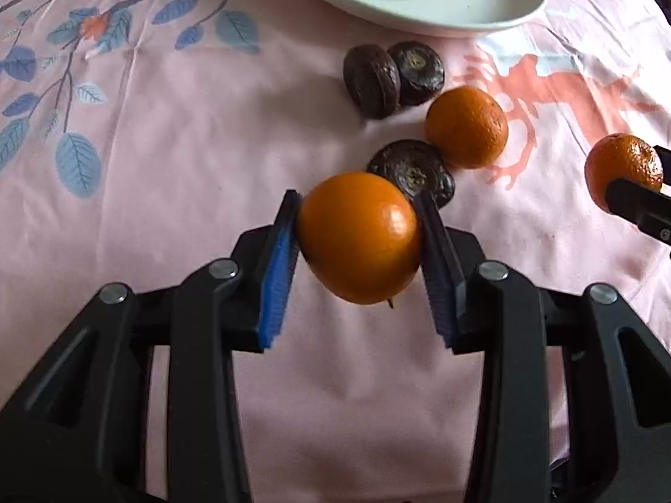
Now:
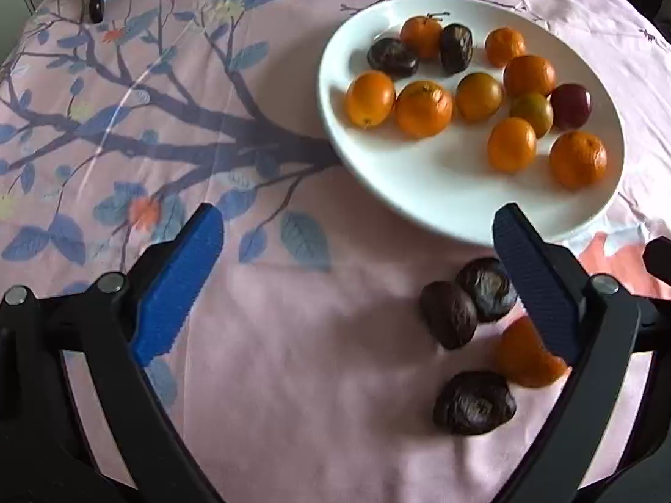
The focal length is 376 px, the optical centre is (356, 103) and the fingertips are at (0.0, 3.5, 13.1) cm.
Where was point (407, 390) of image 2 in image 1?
[332, 164]
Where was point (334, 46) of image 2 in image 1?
out of view
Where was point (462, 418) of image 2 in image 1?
[392, 182]
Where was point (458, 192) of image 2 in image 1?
out of view
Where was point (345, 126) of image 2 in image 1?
out of view
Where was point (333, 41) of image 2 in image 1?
out of view
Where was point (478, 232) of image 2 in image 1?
[401, 15]
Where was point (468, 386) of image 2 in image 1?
[398, 151]
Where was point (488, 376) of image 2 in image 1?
[418, 145]
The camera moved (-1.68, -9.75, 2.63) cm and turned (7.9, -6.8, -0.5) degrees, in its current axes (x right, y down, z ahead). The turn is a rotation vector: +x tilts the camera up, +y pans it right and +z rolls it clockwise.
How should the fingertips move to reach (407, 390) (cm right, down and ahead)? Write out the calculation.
Match in image 1: (332, 164)
Lens distortion: too large to triangulate
Depth ≈ 15.8 cm
Right of the camera ≈ 2.7 cm
Down from the camera ≈ 15.6 cm
From the fingertips = (right, down, depth) - fingertips = (2.7, 15.6, 15.8) - (0.0, 3.5, 13.1) = (2.7, 12.1, 2.7) cm
Between the fingers? no
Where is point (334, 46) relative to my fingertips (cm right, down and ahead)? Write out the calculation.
Match in image 1: out of view, so can't triangulate
Depth ≈ 28.7 cm
Right of the camera = (x - centre x) · depth / focal length = (334 - 356) · 28.7 / 376 = -1.7 cm
Down from the camera = (y - centre y) · depth / focal length = (46 - 103) · 28.7 / 376 = -4.4 cm
From the fingertips = (right, down, depth) - fingertips = (-1.7, -4.4, 28.7) - (0.0, 3.5, 13.1) = (-1.7, -7.9, 15.6) cm
Between the fingers? no
